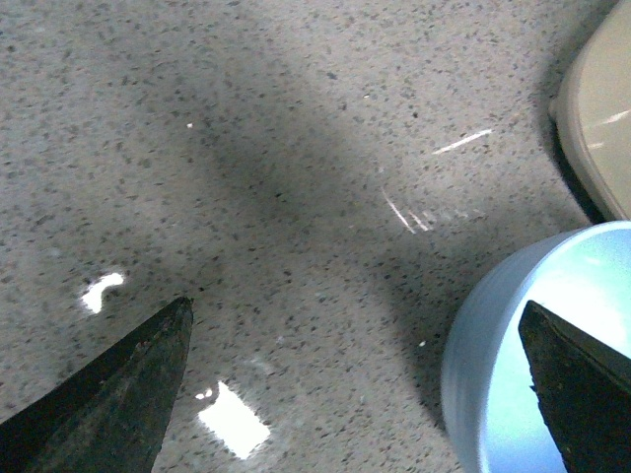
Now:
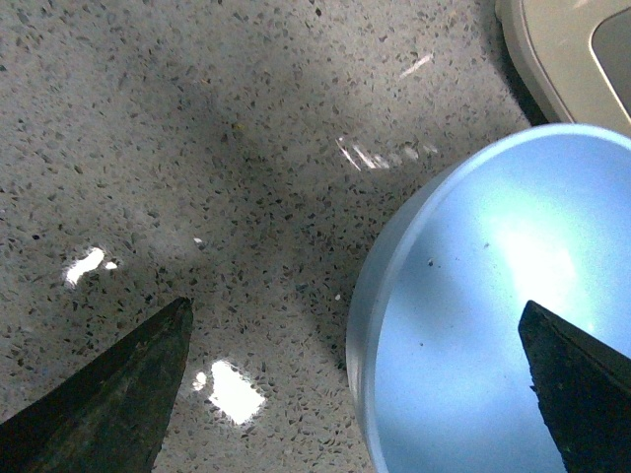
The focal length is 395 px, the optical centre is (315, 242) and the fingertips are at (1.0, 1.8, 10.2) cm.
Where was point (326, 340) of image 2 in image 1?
[412, 380]
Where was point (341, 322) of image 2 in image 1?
[424, 365]
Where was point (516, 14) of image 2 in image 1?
[571, 118]
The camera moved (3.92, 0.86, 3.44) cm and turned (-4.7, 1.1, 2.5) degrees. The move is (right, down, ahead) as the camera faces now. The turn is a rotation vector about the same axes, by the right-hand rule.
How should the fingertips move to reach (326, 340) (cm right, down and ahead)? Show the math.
Match in image 1: (412, 380)
Lens distortion: small
With the camera's turn undone = (412, 380) rotated by (4.7, -1.1, -2.5) degrees = (407, 340)
Parallax in x = 407 - 326 = 81 px
Pixels from centre = 407 - 315 = 92 px
Depth = (focal length * move right - pixels from centre * move ahead) / parallax = (395 * 3.92 - 92 * 3.44) / 81 = (1548.4 - 316.48) / 81 = 1231.92 / 81 = 15.2 cm
Right of the camera = (x - centre x) * depth / focal length = (326 - 315) * 15.2 / 395 = 0.4 cm
Down from the camera = (y - centre y) * depth / focal length = (340 - 242) * 15.2 / 395 = 3.8 cm
From the fingertips = (right, down, depth) - fingertips = (0.4, 3.8, 15.2) - (1.0, 1.8, 10.2) = (-0.6, 2.0, 5.0) cm
Between the fingers? no
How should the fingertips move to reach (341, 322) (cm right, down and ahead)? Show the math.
Match in image 1: (424, 365)
Lens distortion: small
With the camera's turn undone = (424, 365) rotated by (4.7, -1.1, -2.5) degrees = (418, 325)
Parallax in x = 418 - 341 = 77 px
Pixels from centre = 418 - 315 = 103 px
Depth = (focal length * move right - pixels from centre * move ahead) / parallax = (395 * 3.92 - 103 * 3.44) / 77 = (1548.4 - 354.32) / 77 = 1194.08 / 77 = 15.5 cm
Right of the camera = (x - centre x) * depth / focal length = (341 - 315) * 15.5 / 395 = 1.0 cm
Down from the camera = (y - centre y) * depth / focal length = (322 - 242) * 15.5 / 395 = 3.1 cm
From the fingertips = (right, down, depth) - fingertips = (1.0, 3.1, 15.5) - (1.0, 1.8, 10.2) = (0.0, 1.3, 5.3) cm
Between the fingers? no
